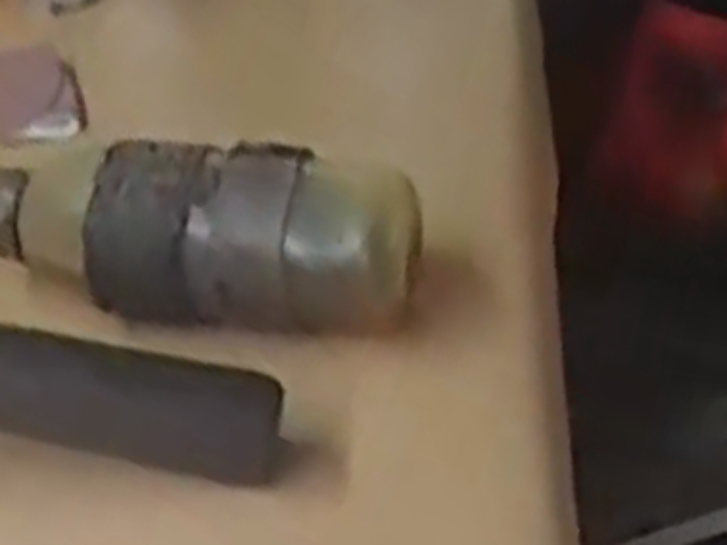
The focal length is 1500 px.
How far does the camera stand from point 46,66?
0.542 meters

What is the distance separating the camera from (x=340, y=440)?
417 millimetres

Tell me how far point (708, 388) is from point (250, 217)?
28.8cm

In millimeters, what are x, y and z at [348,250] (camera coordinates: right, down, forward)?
(-4, -6, 427)

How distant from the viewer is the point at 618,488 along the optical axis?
23.18 inches

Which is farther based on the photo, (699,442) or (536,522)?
(699,442)

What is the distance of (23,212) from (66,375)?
68 mm

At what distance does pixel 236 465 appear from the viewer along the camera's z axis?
0.405 m

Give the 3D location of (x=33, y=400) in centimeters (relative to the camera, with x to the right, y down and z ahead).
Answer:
(-8.6, 3.4, 39.9)

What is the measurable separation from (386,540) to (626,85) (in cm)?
43.6

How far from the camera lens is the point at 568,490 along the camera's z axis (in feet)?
1.366

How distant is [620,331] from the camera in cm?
64.8

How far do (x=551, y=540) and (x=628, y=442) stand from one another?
0.705 feet

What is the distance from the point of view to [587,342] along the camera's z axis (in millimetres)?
631

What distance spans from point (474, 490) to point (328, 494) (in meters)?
0.040

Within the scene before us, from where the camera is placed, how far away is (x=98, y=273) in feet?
1.439

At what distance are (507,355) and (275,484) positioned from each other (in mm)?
84

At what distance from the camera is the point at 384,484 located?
1.344 feet

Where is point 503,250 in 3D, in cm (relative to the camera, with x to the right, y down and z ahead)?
(4.5, -0.7, 47.4)
